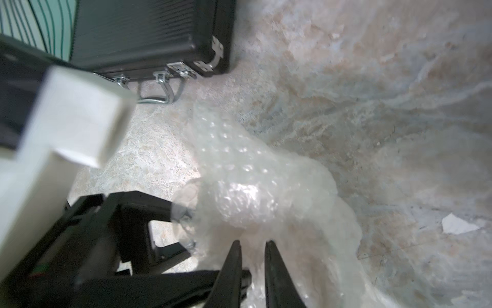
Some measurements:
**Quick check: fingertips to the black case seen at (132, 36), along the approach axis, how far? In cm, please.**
approx. 20.3 centimeters

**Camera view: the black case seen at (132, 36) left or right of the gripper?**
left

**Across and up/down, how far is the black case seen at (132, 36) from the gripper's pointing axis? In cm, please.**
left 15.9 centimeters, up 11.3 centimeters

